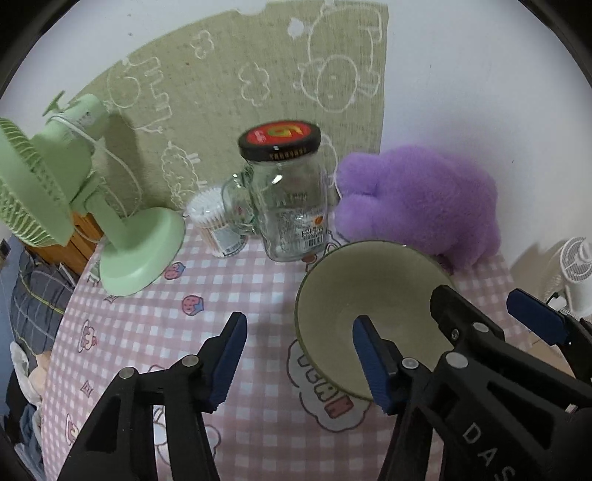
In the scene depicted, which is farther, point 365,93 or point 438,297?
point 365,93

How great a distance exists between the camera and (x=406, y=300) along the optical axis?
0.569ft

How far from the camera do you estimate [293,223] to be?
21.4 centimetres

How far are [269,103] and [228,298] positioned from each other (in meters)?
0.227

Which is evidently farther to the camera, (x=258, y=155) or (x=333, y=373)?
(x=258, y=155)

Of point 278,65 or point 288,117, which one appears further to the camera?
point 288,117

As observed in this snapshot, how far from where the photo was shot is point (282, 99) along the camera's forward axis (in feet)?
0.692

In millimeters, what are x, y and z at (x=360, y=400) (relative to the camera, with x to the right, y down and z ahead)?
(54, 122, 163)

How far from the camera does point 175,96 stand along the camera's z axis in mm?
200

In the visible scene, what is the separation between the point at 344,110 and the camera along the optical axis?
0.705 ft

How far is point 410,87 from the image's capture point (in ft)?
0.579

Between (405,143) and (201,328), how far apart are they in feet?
1.049

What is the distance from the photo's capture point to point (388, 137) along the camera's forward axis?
0.232 meters

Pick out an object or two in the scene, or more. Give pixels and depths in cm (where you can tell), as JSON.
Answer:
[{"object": "cotton swab tub", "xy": [217, 226], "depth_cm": 23.4}, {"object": "purple plush", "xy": [418, 207], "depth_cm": 20.5}, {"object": "pink checked tablecloth", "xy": [237, 289], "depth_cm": 24.4}, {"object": "pale green bowl", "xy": [374, 292], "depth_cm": 18.3}, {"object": "black lid", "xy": [279, 150], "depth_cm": 15.6}, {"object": "green desk fan", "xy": [74, 200]}]

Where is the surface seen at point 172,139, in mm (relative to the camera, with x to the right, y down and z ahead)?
(-175, -166, 250)

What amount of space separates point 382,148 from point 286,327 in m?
0.236

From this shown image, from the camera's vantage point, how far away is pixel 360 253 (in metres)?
0.180

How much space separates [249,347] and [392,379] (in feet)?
0.529
